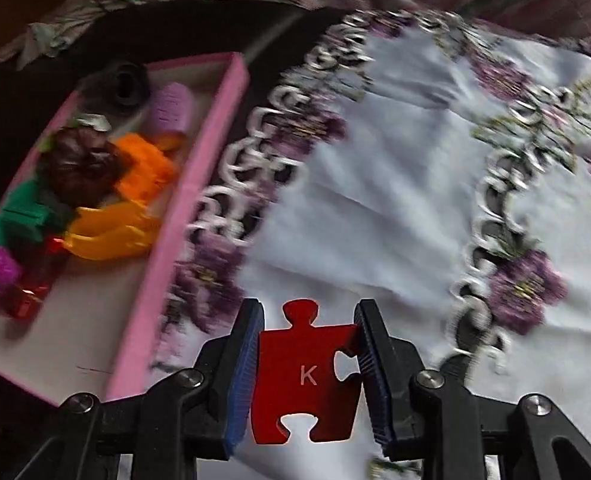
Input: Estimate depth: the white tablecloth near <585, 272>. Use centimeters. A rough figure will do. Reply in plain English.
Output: The camera is separated from the white tablecloth near <585, 272> by 18 centimeters.
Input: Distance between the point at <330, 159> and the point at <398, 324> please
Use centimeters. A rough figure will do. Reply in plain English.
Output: The point at <330, 159> and the point at <398, 324> sit about 12 centimeters from each other.
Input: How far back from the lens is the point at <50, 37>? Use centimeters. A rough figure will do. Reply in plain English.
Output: The z-distance from the camera to the point at <50, 37> is 47 centimeters.
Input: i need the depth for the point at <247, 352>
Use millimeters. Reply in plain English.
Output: The point at <247, 352> is at a depth of 97 millimeters.
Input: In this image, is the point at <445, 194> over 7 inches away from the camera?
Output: yes
